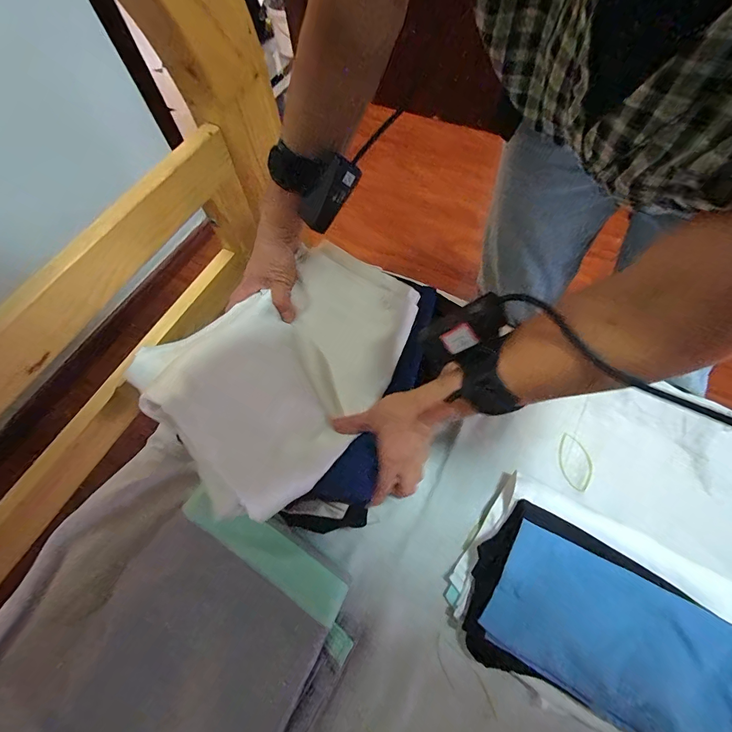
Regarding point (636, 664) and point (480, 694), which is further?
point (480, 694)

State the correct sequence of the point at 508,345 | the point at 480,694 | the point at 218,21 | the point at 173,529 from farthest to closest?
1. the point at 173,529
2. the point at 480,694
3. the point at 218,21
4. the point at 508,345

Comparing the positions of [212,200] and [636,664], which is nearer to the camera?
[636,664]

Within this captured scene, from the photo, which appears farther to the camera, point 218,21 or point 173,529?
point 173,529

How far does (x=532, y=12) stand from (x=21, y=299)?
0.423 metres

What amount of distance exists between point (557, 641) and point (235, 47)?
26.51 inches

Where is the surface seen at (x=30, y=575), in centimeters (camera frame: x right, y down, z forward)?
(-38.7, 24.2, 43.5)

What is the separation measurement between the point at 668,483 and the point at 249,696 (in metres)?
0.544

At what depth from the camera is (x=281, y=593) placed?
410 millimetres

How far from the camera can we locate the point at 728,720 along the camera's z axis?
1.058ft

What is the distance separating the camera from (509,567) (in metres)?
0.394

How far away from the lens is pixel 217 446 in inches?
13.10

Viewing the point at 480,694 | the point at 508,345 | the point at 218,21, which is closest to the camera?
the point at 508,345

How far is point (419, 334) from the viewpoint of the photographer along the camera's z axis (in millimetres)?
425

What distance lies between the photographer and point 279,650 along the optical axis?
0.385 metres

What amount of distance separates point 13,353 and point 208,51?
1.071 feet

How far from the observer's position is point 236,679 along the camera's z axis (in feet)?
1.250

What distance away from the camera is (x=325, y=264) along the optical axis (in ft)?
1.470

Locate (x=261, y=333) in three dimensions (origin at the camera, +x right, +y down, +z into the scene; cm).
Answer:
(-11.4, -3.6, 41.0)

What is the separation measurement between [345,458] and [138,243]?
307 mm

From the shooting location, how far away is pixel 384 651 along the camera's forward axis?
1.362 feet

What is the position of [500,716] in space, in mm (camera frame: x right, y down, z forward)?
(141, 368, 396)

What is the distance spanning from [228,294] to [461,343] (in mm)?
372
